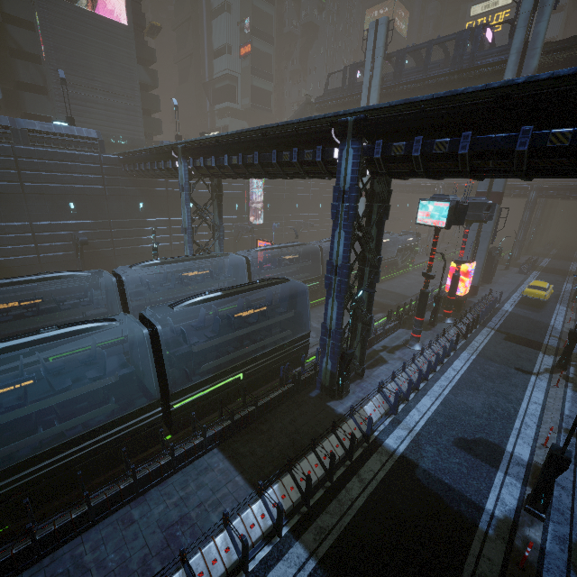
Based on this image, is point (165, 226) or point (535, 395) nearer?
point (535, 395)

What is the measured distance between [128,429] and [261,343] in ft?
20.3

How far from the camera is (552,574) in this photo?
25.4 feet

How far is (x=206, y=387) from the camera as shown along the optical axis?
39.0 ft

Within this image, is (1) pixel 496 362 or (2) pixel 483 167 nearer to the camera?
(2) pixel 483 167

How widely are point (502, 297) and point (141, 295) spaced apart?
33447mm

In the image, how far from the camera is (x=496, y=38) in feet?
242

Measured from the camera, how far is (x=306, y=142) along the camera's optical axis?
1199 cm

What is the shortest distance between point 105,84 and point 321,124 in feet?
121

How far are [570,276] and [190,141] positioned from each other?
5045 centimetres

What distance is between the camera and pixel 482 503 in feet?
31.1

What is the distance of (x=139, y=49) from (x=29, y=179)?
26959 mm

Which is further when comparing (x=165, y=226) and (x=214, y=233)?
(x=165, y=226)

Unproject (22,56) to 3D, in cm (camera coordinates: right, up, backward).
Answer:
(-2922, 2546, -3164)

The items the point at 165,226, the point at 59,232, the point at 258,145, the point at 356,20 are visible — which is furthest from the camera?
the point at 356,20

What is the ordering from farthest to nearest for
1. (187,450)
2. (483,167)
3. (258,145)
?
(258,145) > (187,450) > (483,167)

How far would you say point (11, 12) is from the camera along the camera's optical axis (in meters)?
30.0

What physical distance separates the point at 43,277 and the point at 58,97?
31.1 metres

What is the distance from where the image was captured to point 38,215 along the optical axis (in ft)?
82.5

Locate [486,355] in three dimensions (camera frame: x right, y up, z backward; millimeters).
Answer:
(12679, -4303, -18484)

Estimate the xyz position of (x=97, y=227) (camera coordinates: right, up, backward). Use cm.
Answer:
(-1867, 596, -2825)

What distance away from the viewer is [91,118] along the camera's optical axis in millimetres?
34406

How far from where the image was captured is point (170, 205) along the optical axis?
32.8 meters
